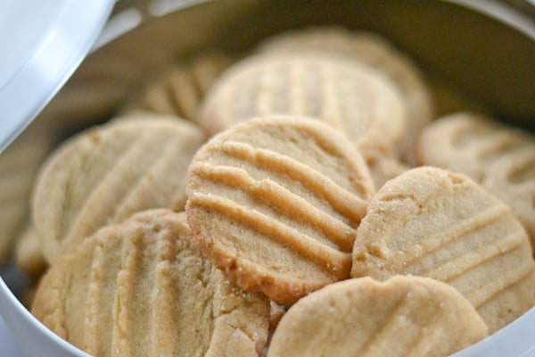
[request] What's the z-distance of the golden brown cookie at pixel (310, 96) from the camera?
[reply] 286mm.
[request] I'd like the real length of the golden brown cookie at pixel (310, 96), please.
[reply] 58mm.
